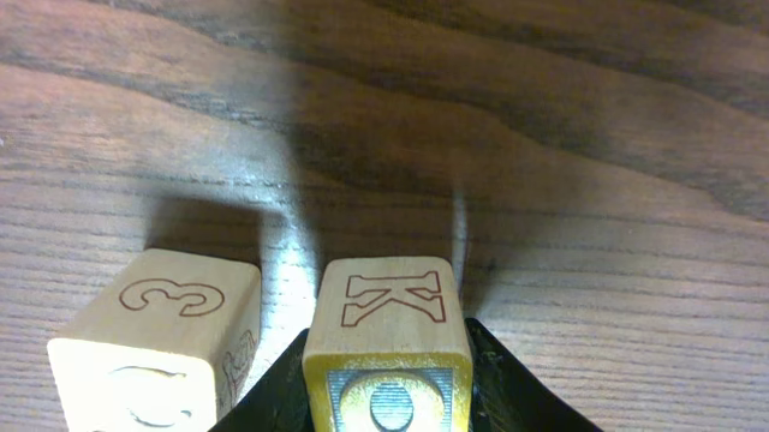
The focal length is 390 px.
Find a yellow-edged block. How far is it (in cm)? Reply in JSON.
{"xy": [388, 359], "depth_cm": 7.0}
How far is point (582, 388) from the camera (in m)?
0.111
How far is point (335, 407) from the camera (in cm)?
7.4
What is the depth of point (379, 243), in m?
0.092
